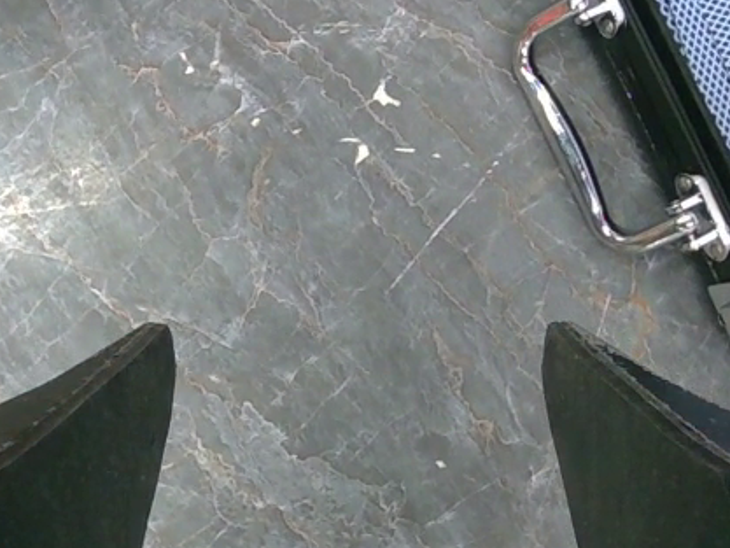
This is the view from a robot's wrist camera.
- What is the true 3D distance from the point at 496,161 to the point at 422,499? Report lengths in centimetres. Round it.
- Around 14 centimetres, point to point.
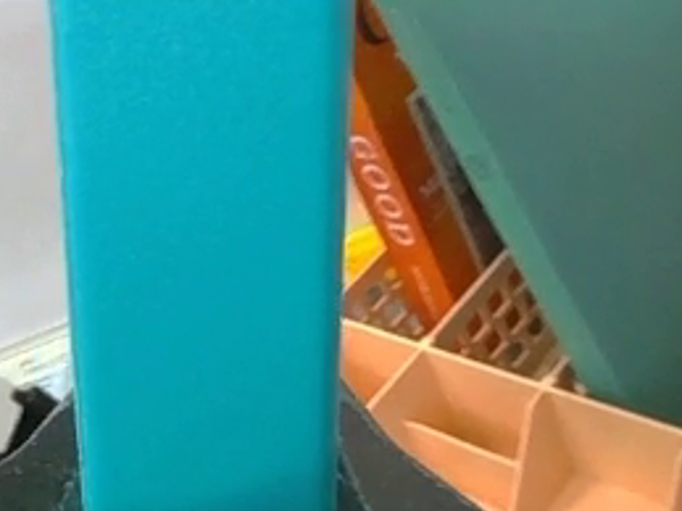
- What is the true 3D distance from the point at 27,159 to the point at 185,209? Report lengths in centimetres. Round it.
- Around 82 centimetres, point to point.
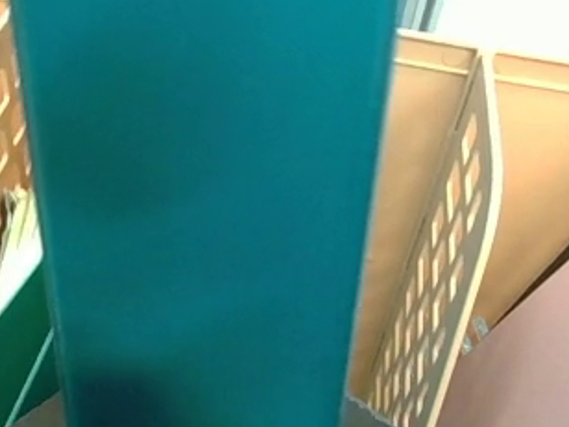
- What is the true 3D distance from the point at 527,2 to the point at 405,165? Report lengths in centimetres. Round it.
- Around 27 centimetres, point to point.
